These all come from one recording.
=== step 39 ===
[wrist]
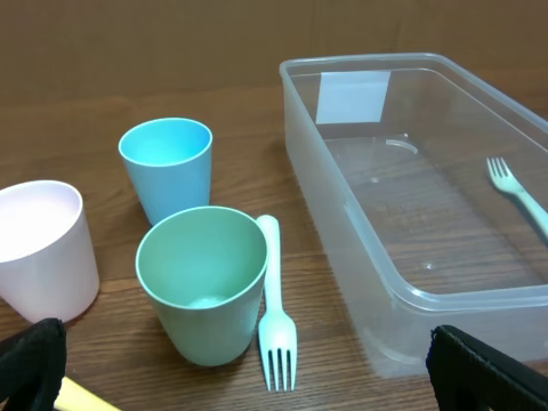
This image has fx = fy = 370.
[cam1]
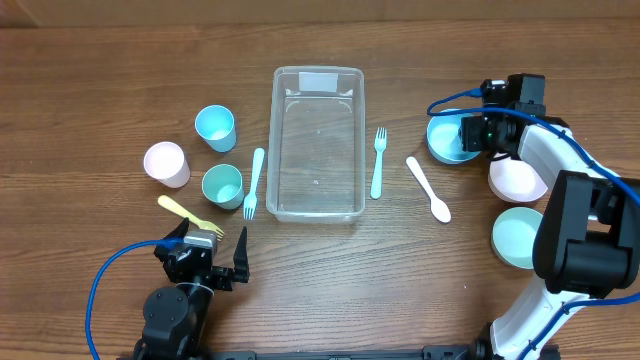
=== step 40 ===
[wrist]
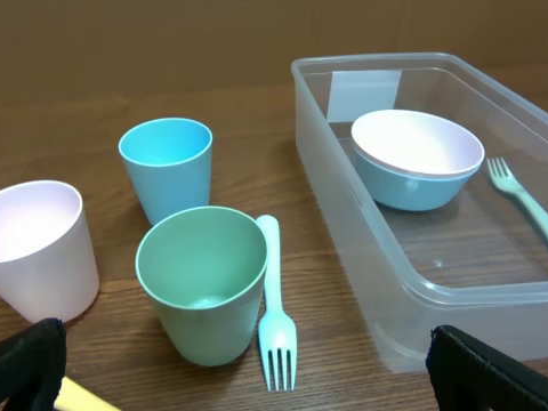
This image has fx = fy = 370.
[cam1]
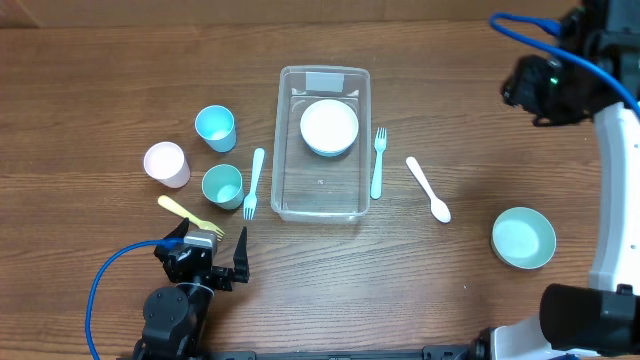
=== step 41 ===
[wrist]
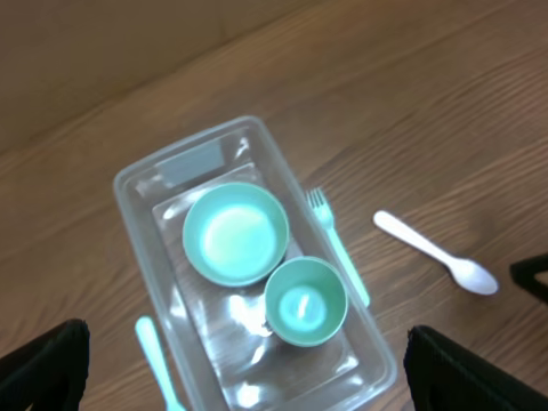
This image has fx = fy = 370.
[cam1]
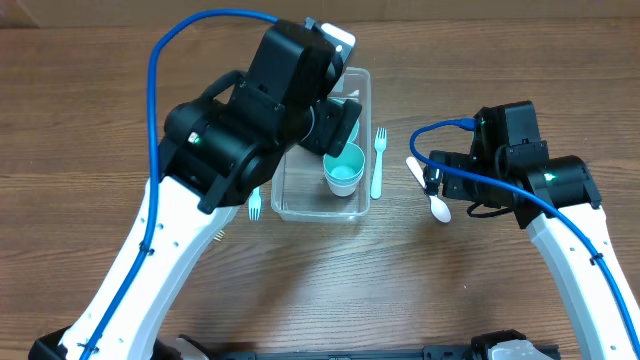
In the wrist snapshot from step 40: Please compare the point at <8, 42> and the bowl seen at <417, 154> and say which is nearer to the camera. The bowl seen at <417, 154>
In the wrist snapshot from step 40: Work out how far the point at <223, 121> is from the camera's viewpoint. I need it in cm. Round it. 50 cm
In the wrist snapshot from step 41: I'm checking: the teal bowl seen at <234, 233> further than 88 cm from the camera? Nope
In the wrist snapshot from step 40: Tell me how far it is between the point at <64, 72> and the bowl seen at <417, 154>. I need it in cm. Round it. 49 cm
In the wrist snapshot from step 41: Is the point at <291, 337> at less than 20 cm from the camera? Nope
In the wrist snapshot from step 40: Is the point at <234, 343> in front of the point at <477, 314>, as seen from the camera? Nope
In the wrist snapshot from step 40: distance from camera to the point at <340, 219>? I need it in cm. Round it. 30 cm
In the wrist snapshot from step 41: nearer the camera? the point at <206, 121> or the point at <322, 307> The point at <322, 307>
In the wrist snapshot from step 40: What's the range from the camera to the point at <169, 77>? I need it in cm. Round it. 56 cm
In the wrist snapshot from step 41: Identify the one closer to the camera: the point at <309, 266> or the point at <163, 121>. The point at <309, 266>
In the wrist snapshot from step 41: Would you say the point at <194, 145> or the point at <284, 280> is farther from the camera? The point at <194, 145>
